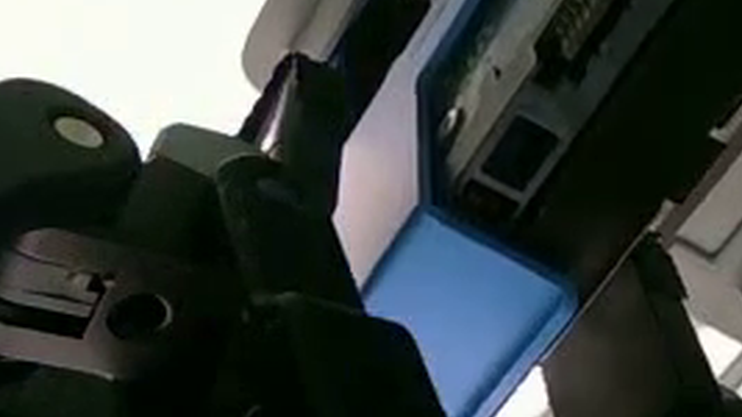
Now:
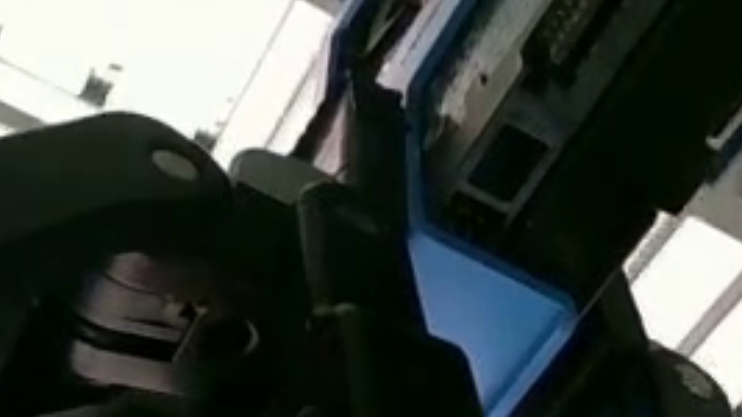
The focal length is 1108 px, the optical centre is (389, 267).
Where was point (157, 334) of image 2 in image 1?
moved
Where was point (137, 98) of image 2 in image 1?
hidden
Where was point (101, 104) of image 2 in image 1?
hidden
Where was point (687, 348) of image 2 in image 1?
out of view
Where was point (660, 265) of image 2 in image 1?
hidden
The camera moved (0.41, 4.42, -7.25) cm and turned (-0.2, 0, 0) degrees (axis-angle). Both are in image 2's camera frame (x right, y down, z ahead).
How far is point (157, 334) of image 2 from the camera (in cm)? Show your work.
In image 1: it moved, so can't triangulate
Estimated depth ≈ 10.7 cm
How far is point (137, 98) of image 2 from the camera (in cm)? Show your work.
In image 1: hidden, so can't triangulate
Estimated depth ≈ 37.5 cm
